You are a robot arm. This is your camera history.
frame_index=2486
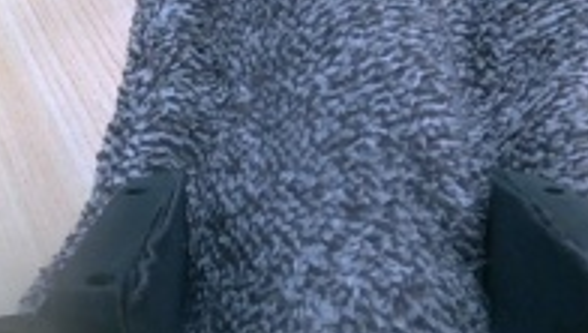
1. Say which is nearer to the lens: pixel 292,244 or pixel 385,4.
pixel 292,244
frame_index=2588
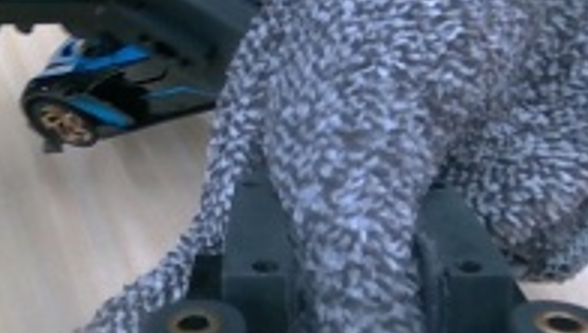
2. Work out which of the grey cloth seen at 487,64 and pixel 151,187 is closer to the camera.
the grey cloth seen at 487,64
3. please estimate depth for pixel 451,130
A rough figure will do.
10 cm
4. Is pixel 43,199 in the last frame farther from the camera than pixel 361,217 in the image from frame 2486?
yes
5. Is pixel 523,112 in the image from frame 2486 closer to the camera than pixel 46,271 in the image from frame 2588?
yes
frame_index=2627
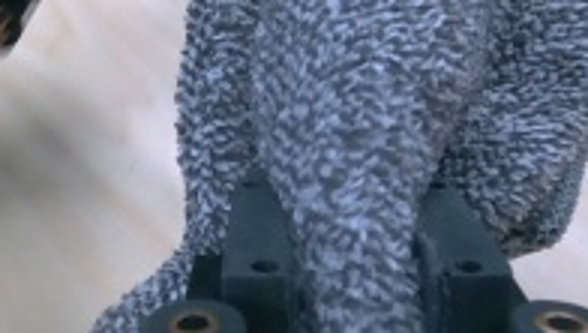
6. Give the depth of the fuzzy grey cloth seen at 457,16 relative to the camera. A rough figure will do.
9 cm
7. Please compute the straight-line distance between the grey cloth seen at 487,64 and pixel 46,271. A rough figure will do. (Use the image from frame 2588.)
18 cm
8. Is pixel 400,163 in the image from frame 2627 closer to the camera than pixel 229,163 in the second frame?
yes
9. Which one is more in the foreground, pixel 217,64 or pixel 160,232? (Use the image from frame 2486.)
pixel 160,232
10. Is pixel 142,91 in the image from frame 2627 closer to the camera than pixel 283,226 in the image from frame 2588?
no
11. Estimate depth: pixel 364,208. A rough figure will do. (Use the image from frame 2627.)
9 cm
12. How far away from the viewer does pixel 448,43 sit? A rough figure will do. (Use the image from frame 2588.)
9 cm
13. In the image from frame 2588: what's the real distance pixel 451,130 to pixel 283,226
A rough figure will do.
3 cm
